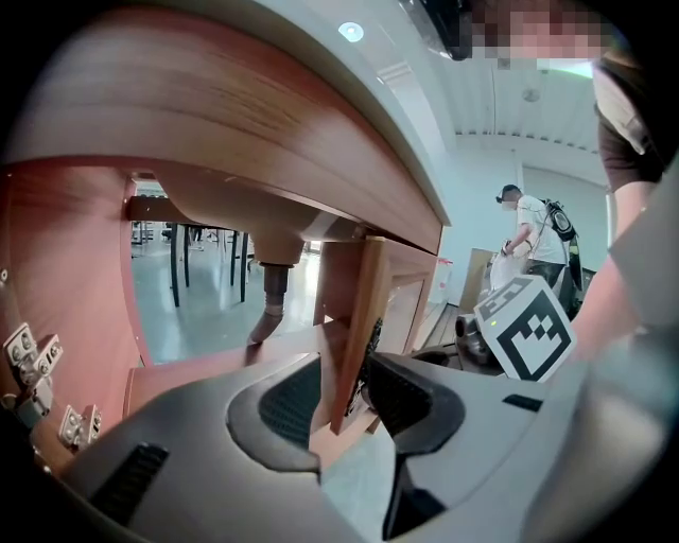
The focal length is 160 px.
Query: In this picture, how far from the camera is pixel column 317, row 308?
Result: That's 62.8 centimeters.
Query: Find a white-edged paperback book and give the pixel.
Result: I can't see the white-edged paperback book here.
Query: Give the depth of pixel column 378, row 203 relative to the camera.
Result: Close to 11.9 centimeters.
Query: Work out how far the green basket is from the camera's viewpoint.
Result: This photo doesn't show any green basket.
